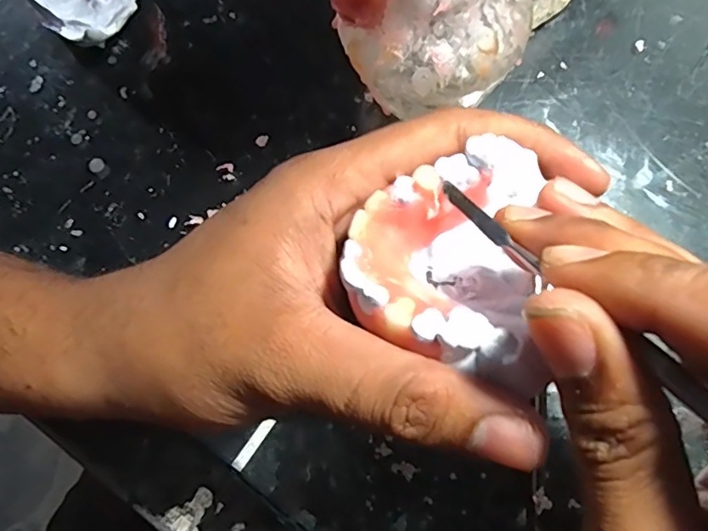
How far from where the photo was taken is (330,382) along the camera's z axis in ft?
0.40

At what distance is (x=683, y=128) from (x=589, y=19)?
7.0 cm

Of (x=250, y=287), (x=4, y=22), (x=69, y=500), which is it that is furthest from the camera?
(x=69, y=500)

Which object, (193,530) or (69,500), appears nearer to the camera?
(193,530)

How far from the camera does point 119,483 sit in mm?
211

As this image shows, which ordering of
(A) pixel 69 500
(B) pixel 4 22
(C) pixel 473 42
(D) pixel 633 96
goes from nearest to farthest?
(C) pixel 473 42 < (D) pixel 633 96 < (B) pixel 4 22 < (A) pixel 69 500

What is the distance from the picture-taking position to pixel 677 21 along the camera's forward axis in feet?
0.79

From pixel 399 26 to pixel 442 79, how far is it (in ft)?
0.08

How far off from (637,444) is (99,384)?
0.443 feet

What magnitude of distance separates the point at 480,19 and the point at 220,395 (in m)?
0.15

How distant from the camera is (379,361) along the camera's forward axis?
4.66 inches

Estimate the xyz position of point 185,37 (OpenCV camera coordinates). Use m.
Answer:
(-0.082, -0.112, 0.264)

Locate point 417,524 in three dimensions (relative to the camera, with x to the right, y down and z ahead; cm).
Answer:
(2.5, 9.8, 19.3)

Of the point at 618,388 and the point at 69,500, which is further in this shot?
the point at 69,500

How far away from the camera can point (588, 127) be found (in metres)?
0.23

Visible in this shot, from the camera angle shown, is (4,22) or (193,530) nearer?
(193,530)

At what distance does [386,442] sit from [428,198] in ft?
0.35

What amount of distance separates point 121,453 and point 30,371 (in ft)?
0.24

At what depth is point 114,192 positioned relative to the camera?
0.798 ft

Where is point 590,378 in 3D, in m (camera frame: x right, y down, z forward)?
(0.045, 0.021, 0.094)

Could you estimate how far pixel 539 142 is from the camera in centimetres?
14.5

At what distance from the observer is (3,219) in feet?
0.81

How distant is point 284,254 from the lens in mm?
138
